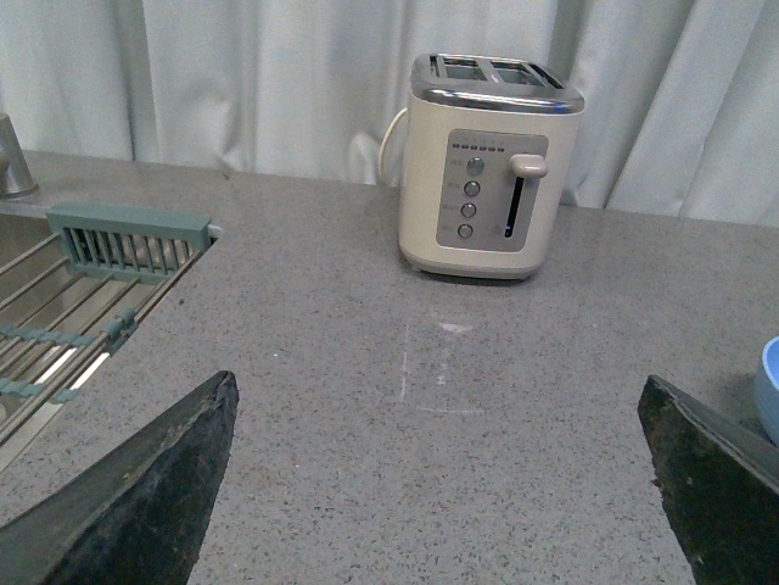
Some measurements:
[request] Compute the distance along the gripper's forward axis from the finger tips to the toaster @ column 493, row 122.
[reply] around 34.1 cm
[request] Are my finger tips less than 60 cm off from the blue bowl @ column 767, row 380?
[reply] yes
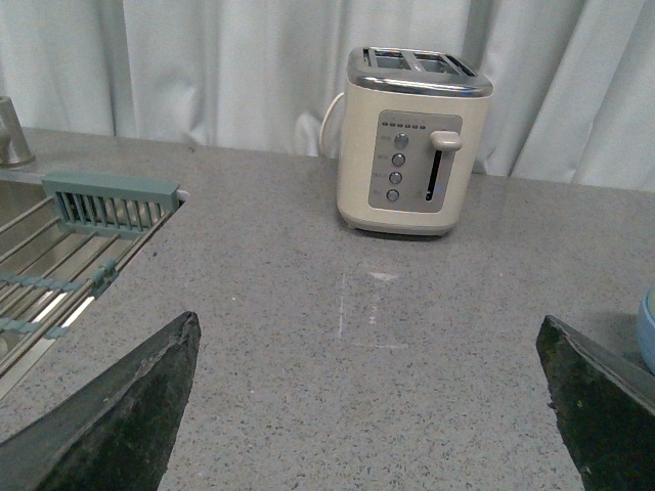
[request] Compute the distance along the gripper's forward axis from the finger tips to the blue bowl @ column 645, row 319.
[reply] around 17.8 cm
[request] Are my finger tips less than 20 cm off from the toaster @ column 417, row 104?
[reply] no
